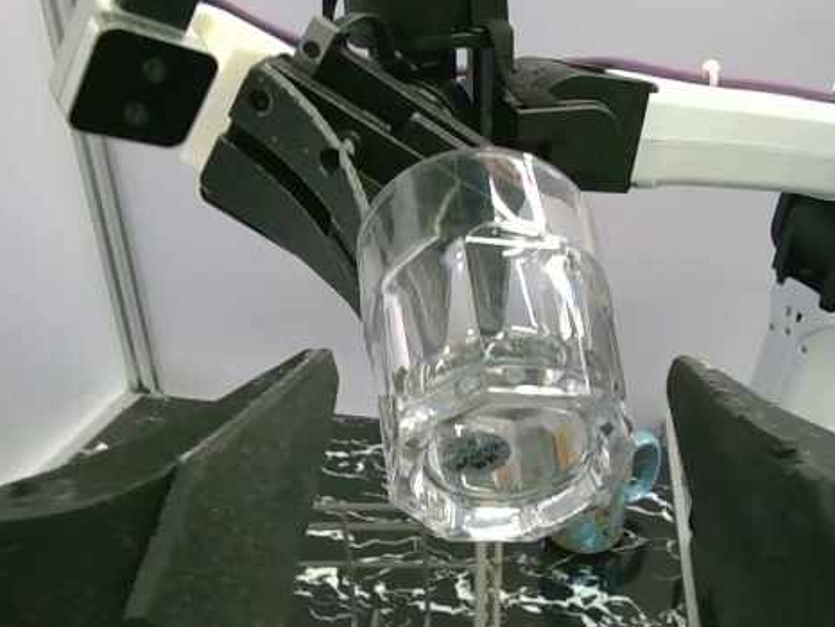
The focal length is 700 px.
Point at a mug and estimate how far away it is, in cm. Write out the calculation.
Location: (590, 534)
Endpoints: (575, 550), (660, 445)
Apparent size = sqrt((660 - 575)^2 + (550 - 445)^2) = 135 px
Actual size: about 14.1 cm
Depth = focal length * actual size / apparent size = 700 * 14.1 / 135 = 73.1 cm
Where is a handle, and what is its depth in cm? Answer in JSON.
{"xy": [642, 480], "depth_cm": 75.2}
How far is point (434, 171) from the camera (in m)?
0.162
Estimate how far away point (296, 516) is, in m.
0.126
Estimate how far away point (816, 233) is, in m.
0.466
